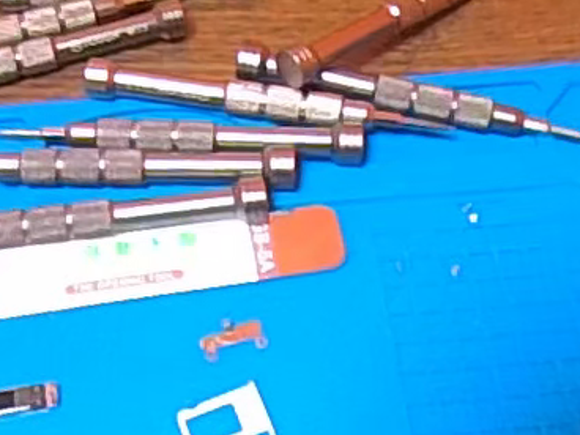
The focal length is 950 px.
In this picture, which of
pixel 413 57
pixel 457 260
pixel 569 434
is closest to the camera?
pixel 569 434

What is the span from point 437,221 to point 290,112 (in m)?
0.050

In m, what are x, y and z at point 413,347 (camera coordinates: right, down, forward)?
(0.031, 0.032, 0.242)

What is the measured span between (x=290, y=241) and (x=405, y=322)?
0.036 metres

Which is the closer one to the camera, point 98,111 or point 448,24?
point 98,111

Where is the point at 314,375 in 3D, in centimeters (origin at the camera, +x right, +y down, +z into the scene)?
(0.6, 3.9, 23.7)

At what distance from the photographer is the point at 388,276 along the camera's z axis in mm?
252

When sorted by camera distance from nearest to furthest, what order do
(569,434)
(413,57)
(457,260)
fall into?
1. (569,434)
2. (457,260)
3. (413,57)

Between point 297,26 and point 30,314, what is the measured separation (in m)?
0.125

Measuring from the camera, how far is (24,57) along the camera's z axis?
0.913ft

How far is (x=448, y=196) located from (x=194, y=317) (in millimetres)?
78

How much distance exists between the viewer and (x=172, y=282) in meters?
0.247

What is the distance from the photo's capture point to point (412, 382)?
237mm

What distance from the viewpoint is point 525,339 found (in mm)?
244

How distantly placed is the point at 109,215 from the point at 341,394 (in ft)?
0.244

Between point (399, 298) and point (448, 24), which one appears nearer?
point (399, 298)

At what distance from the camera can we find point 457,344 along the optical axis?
0.243 meters

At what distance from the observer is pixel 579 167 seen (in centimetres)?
27.0

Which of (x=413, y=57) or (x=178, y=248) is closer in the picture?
(x=178, y=248)

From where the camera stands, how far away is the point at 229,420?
0.230 metres

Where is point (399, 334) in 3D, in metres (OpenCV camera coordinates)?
(0.027, 0.029, 0.244)

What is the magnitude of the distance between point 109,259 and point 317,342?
0.191ft

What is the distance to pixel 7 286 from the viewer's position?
0.800 feet
